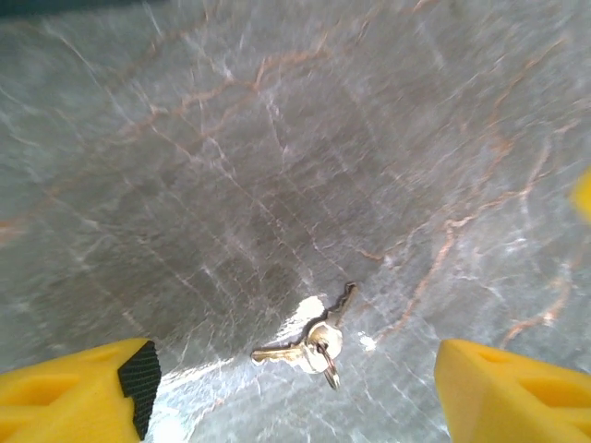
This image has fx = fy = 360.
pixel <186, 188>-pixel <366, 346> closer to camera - Pixel <186, 188>.
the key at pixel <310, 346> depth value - 13.3 cm.
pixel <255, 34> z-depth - 12.0 cm.
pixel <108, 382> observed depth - 7.1 cm.
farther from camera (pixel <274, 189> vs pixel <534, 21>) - Pixel <534, 21>.
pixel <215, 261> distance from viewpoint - 11.9 cm.
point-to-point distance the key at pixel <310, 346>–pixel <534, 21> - 17.9 cm.
